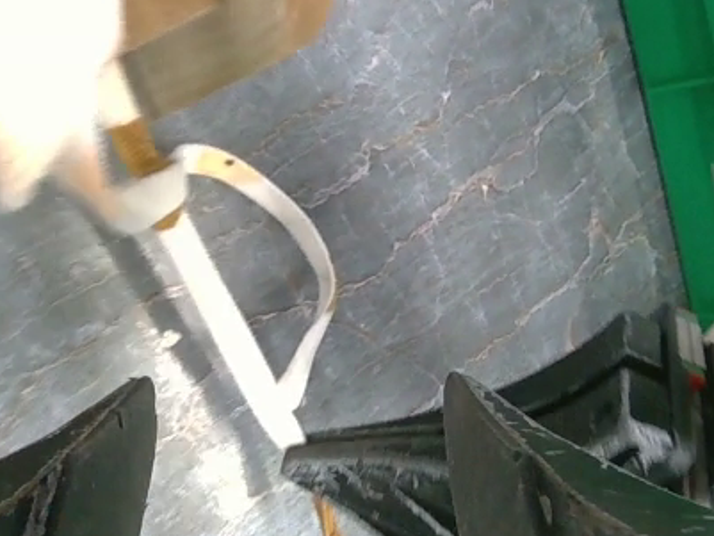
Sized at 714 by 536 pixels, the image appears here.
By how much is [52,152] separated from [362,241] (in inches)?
7.95

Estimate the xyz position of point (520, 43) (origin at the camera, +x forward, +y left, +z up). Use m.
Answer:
(0.331, -0.074, 0.102)

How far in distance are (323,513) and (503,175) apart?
172 millimetres

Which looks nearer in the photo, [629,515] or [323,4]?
[629,515]

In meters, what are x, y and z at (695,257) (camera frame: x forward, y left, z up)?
(0.386, -0.180, 0.005)

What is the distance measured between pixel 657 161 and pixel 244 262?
240mm

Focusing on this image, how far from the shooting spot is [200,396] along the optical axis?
0.263 m

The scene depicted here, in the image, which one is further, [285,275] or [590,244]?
[590,244]

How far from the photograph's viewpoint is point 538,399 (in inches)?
7.87

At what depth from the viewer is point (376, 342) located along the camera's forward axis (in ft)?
0.990

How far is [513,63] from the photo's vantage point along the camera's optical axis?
329 millimetres

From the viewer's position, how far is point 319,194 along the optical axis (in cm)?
28.3

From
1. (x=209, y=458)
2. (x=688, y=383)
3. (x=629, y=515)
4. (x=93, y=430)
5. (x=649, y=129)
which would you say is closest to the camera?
(x=629, y=515)

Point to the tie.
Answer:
(243, 323)

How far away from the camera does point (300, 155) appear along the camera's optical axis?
0.278 metres

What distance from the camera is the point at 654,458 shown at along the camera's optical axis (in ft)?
0.533

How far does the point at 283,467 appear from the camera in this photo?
0.233m
